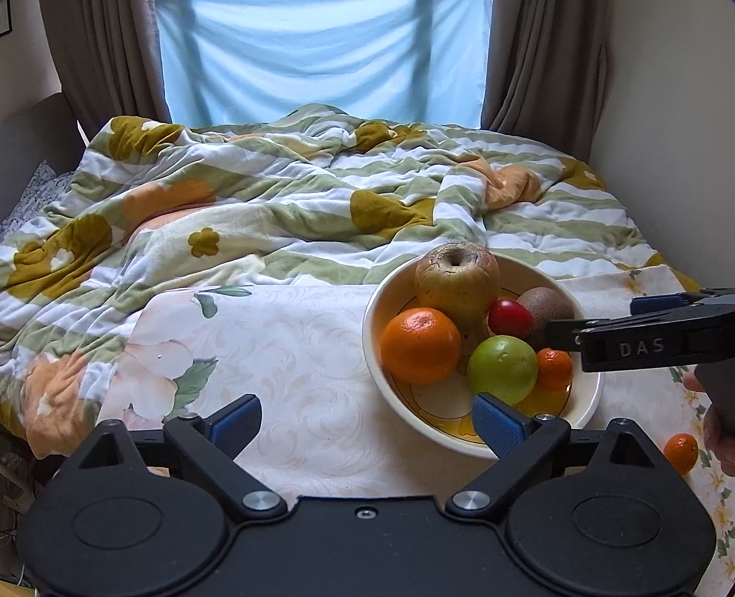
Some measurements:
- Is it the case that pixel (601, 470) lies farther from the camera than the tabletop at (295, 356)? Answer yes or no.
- No.
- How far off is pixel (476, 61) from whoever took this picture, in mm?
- 1163 mm.
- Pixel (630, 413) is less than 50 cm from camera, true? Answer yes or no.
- Yes.
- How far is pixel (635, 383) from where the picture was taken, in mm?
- 259 mm.
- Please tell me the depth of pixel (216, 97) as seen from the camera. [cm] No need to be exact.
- 122 cm.
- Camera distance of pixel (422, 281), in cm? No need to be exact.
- 27 cm.
